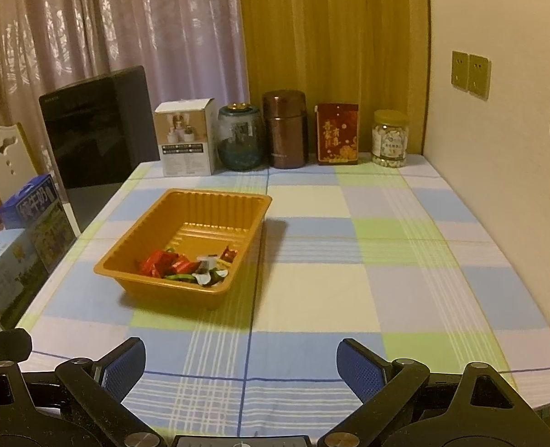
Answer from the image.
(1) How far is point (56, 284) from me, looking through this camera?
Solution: 51.2 cm
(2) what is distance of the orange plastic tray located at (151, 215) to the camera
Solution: 58.2 cm
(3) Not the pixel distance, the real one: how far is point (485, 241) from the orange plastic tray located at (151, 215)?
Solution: 63.8 cm
